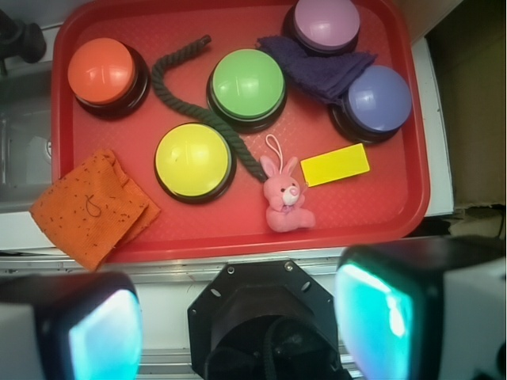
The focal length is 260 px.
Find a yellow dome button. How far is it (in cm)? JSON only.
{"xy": [193, 159], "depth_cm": 26.1}
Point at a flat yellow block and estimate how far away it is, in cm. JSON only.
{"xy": [335, 165], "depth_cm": 28.0}
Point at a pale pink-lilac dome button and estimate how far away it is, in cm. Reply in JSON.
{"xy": [322, 22], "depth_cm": 26.9}
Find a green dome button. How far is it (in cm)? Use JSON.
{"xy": [246, 83], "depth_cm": 26.5}
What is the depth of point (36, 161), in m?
0.294
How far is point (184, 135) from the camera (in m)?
0.263
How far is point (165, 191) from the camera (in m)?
0.286
